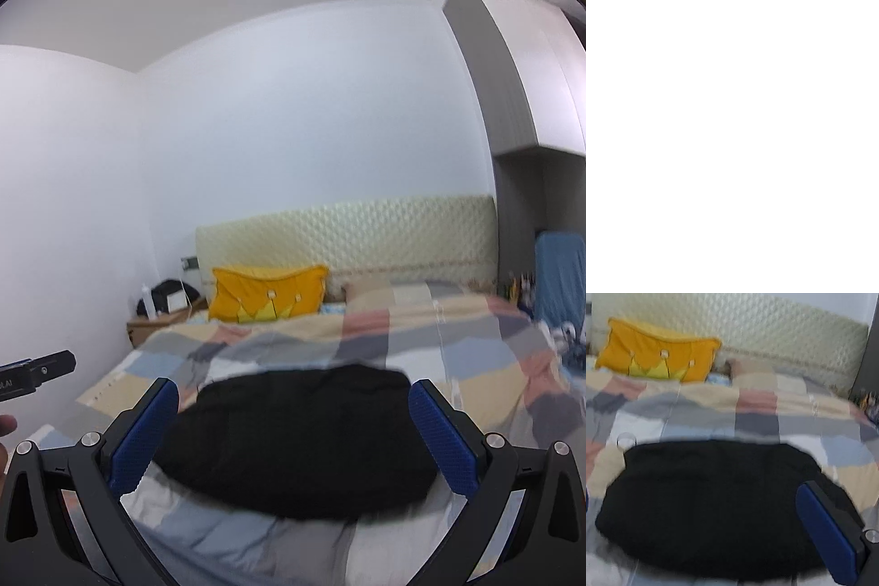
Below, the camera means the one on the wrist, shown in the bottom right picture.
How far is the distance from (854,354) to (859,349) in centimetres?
5.3

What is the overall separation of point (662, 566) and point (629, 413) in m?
0.595

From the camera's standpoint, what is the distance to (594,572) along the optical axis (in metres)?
0.362

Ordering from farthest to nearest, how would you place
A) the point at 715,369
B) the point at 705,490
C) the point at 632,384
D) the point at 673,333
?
the point at 715,369 → the point at 673,333 → the point at 632,384 → the point at 705,490

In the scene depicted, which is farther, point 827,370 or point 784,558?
point 827,370

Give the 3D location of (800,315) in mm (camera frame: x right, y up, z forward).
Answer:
(423, 699, 1268)

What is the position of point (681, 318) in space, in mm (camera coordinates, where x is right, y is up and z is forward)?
(-271, 667, 1232)

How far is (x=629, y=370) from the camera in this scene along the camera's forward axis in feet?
3.657

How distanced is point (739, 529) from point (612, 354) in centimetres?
112.9

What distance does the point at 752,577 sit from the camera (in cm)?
42.4

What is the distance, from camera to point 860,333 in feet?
4.390

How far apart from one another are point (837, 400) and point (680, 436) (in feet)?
2.863

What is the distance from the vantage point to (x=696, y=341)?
1.207m

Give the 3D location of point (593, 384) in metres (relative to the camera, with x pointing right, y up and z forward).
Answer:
(-0.598, 0.233, 0.923)

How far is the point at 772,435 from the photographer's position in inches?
36.40

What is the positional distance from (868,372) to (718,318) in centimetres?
108.5

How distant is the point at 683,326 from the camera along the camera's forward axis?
49.47 inches

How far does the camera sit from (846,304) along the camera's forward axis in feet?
4.297

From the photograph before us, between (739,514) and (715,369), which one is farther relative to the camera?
(715,369)

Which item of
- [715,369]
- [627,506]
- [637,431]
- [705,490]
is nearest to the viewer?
[627,506]

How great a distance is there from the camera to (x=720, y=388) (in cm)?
103.8

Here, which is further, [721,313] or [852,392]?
[852,392]

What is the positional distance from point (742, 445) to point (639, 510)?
0.271 meters
